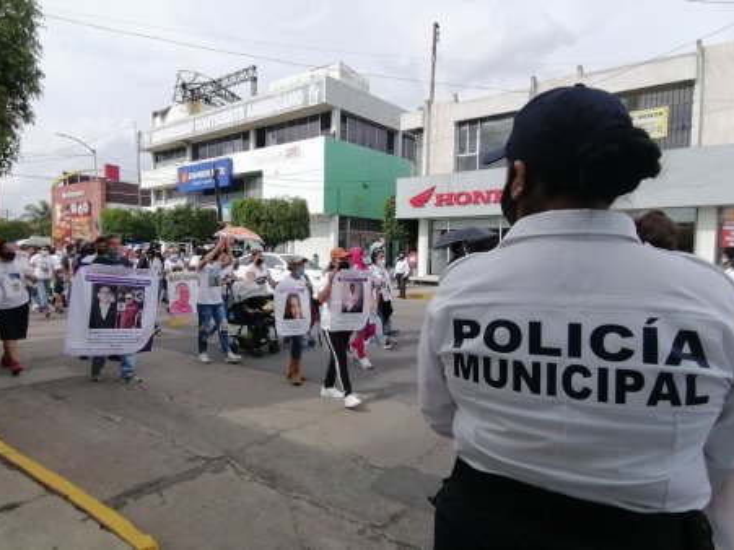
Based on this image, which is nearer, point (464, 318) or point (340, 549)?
point (464, 318)

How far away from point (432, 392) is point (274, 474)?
125 inches

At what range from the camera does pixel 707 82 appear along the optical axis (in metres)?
20.0

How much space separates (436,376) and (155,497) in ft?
10.4

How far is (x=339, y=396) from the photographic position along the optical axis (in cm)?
678

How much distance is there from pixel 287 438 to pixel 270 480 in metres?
0.96

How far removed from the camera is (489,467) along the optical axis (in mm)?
1480

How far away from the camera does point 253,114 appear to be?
37958 mm

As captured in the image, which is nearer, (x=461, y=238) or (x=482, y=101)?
(x=461, y=238)

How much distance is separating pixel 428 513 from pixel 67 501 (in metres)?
2.44

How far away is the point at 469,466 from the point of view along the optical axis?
1.56m

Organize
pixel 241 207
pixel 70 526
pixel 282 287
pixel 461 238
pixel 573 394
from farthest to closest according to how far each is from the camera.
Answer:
pixel 241 207 > pixel 282 287 > pixel 461 238 > pixel 70 526 > pixel 573 394

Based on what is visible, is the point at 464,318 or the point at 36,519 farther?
the point at 36,519

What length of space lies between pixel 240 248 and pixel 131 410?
25.0 metres

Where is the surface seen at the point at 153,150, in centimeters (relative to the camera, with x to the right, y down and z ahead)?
(-1847, -1079, 4744)

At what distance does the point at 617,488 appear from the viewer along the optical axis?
1.31m

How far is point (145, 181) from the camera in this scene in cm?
4760

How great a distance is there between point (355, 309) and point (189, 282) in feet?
14.4

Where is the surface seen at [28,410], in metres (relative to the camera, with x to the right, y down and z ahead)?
(-3.68, 1.48, 5.87)

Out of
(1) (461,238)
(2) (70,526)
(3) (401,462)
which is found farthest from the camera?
(1) (461,238)

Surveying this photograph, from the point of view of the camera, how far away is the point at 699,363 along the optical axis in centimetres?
132

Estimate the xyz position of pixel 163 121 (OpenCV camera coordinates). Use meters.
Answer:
(-18.64, -14.09, 50.24)

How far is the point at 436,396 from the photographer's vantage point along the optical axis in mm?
1696
